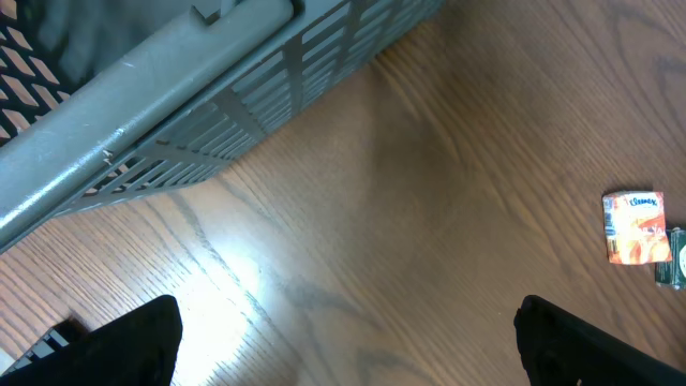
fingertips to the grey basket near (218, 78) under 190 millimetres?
Yes.
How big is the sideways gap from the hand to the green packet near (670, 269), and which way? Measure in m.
Best guess: 0.349 metres right.
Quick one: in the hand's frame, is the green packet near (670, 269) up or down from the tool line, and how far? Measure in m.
The up/down offset of the green packet near (670, 269) from the tool axis, in the gripper's own frame, is 0.164 metres down.
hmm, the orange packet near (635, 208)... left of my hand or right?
For the orange packet near (635, 208), it's right.
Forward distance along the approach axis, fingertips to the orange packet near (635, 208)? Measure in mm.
Approximately 242 millimetres.
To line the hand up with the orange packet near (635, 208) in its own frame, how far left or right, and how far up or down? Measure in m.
It's 0.298 metres right and 0.097 metres down in the gripper's frame.
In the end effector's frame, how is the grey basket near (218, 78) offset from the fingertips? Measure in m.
In the gripper frame, the offset from the fingertips to the grey basket near (218, 78) is 0.045 metres left, 0.055 metres up and 0.058 metres forward.
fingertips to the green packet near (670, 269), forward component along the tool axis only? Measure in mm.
Roughly 227 millimetres.
